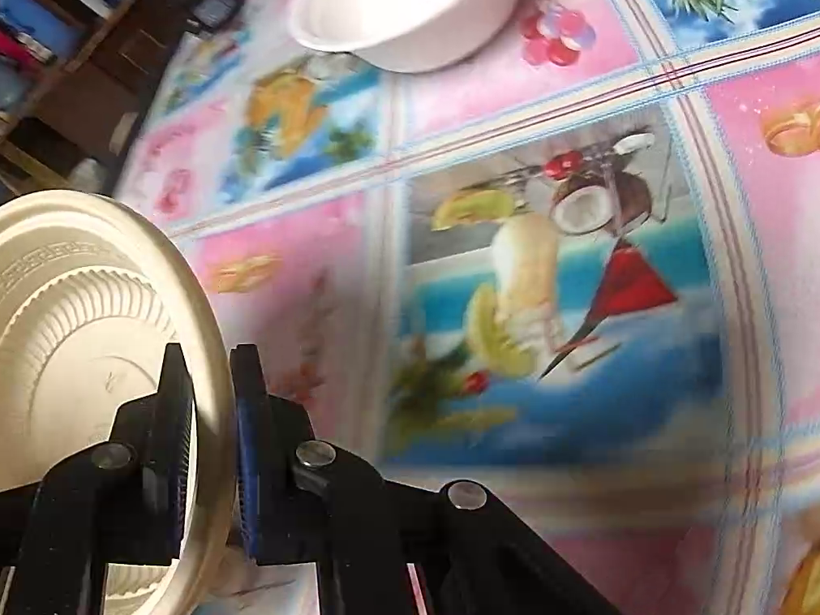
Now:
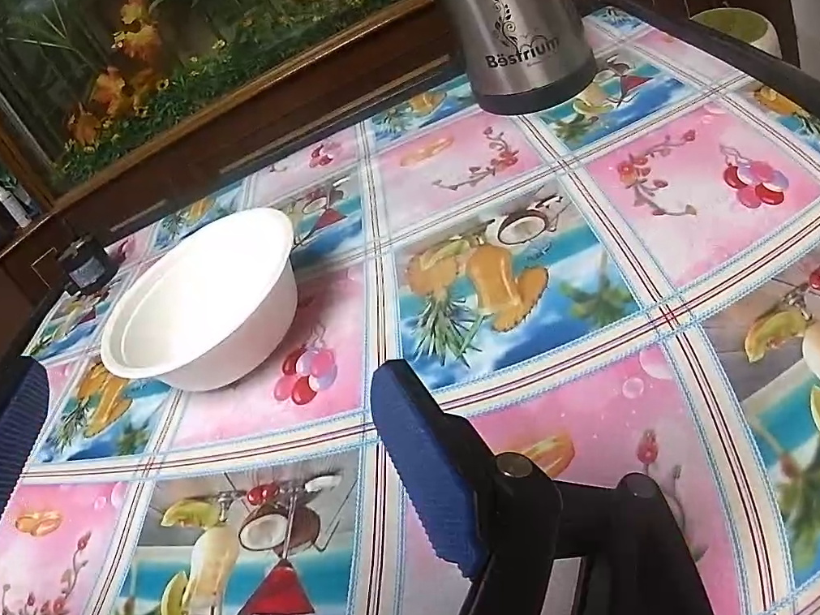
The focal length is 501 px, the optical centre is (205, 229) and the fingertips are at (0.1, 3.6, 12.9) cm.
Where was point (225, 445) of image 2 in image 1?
[486, 122]
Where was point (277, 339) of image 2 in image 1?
[509, 4]
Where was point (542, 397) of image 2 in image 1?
[813, 57]
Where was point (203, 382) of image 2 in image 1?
[431, 58]
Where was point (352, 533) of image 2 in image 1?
[689, 196]
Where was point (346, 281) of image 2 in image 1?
out of view
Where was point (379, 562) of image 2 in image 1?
[731, 226]
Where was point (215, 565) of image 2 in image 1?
[532, 264]
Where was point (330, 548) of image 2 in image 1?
[672, 216]
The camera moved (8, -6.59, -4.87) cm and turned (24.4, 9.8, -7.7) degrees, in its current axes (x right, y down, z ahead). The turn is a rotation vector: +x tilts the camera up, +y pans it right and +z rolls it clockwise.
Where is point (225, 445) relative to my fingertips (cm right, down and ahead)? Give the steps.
In image 1: (486, 122)
Lens distortion: too large to triangulate
Estimated depth ~ 26.5 cm
Right of the camera ~ 1.1 cm
Down from the camera ~ 12.3 cm
Offset = (right, down, depth) - fingertips = (1.1, 12.3, 26.5) - (0.1, 3.6, 12.9) = (1.0, 8.7, 13.6) cm
Would the fingertips close on that exact spot? no
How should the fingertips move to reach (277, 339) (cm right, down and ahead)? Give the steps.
In image 1: (509, 4)
Lens distortion: too large to triangulate
Estimated depth ~ 29.5 cm
Right of the camera = (x - centre x) * depth / focal length = (277 - 205) * 29.5 / 501 = 4.2 cm
Down from the camera = (y - centre y) * depth / focal length = (339 - 229) * 29.5 / 501 = 6.5 cm
Offset = (right, down, depth) - fingertips = (4.2, 6.5, 29.5) - (0.1, 3.6, 12.9) = (4.1, 2.9, 16.6) cm
Would the fingertips close on that exact spot? no
